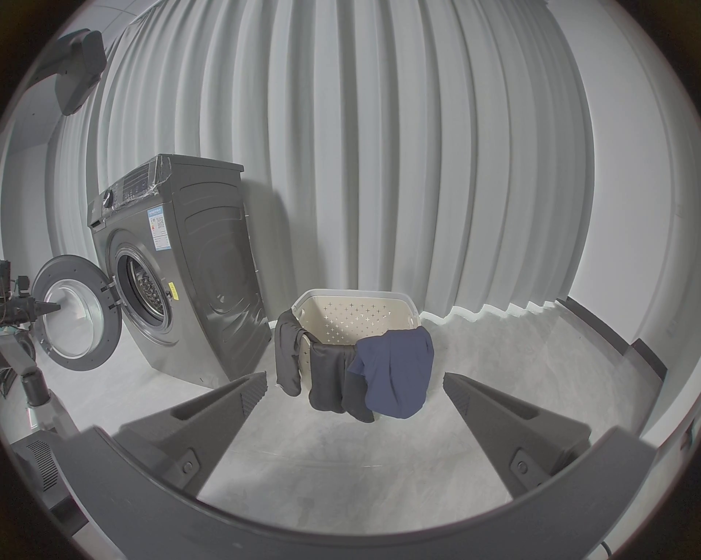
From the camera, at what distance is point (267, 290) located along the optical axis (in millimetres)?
988

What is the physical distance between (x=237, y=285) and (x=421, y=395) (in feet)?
2.382

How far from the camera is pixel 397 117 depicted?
694 millimetres

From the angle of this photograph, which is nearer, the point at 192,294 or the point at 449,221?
the point at 192,294

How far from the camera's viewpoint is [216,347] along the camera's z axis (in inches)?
20.45

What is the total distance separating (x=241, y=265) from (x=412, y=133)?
0.934m

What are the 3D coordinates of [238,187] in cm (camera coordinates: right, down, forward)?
(-43.9, -35.9, 63.4)

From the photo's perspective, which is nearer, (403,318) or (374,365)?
(374,365)

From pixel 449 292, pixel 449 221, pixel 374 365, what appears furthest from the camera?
pixel 449 292

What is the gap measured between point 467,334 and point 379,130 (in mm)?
1097

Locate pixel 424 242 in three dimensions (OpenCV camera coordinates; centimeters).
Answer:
(36.1, -18.0, 88.7)

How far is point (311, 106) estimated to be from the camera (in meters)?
0.684

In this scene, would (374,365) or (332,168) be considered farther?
(332,168)

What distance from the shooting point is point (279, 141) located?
2.329ft

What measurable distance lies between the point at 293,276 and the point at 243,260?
306mm

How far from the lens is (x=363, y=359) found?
0.444 meters

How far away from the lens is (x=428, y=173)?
756 mm

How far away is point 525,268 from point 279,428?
1.558m

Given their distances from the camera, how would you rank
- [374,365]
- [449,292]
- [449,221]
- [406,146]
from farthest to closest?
[449,292]
[449,221]
[406,146]
[374,365]

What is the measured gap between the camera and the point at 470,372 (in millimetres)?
695

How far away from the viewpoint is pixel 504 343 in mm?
817

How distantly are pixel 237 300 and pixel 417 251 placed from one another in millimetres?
834

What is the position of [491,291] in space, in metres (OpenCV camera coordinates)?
(0.918, 0.080, 1.060)
